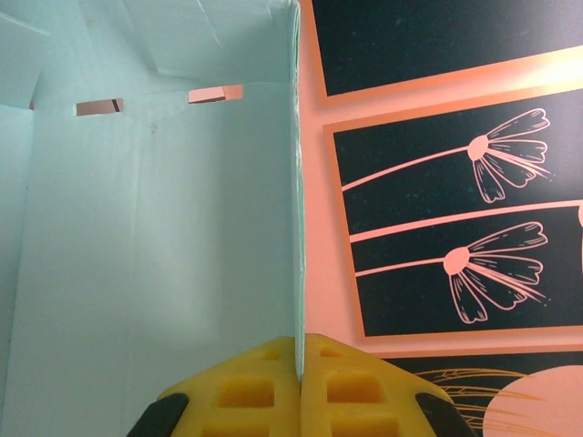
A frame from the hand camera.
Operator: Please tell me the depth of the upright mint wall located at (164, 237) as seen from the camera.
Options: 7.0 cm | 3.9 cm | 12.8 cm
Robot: 12.8 cm
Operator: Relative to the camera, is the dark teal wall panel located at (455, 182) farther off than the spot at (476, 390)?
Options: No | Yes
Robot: No
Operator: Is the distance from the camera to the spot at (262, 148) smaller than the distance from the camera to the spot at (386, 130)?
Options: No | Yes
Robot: Yes
